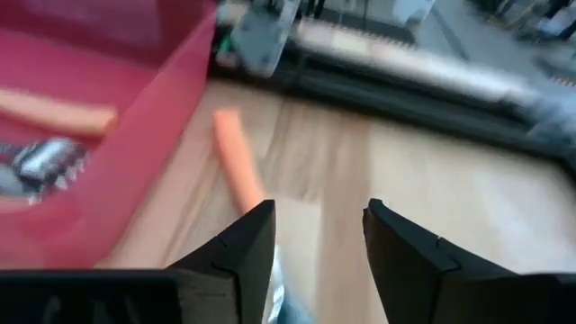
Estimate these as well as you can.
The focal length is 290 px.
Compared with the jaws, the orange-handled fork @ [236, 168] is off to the left.
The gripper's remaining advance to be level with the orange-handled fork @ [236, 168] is 3.3 inches.
